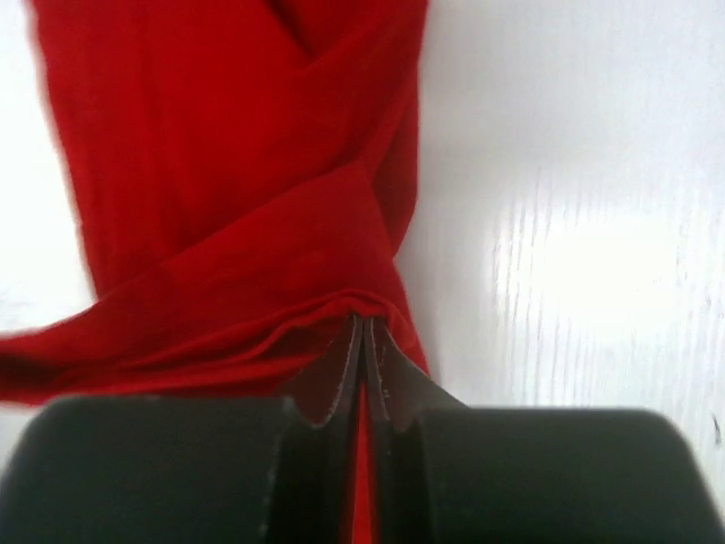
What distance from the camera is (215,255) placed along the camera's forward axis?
7.41 inches

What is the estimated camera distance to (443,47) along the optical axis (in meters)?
0.176

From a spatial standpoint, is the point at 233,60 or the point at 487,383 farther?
the point at 487,383

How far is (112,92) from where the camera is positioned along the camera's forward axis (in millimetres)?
187

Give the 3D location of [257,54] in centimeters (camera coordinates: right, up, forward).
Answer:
(-4.2, 8.7, 17.2)

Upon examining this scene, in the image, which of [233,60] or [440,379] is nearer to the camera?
[440,379]

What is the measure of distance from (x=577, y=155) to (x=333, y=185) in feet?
0.320

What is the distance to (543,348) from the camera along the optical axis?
0.624 ft

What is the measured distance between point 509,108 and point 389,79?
0.165 feet

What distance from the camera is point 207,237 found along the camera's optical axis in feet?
0.627

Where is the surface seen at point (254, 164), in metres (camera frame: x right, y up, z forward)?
(-0.045, 0.047, 0.182)

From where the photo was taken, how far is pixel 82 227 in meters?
0.209

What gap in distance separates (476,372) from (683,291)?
89 mm

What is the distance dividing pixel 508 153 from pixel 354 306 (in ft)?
0.290

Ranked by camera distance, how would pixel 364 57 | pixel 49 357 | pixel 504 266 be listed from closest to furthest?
pixel 364 57 → pixel 504 266 → pixel 49 357

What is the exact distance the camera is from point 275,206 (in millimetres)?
180

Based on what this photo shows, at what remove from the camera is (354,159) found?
6.84 inches

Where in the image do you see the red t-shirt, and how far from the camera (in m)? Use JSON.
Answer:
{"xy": [227, 170], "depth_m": 0.185}
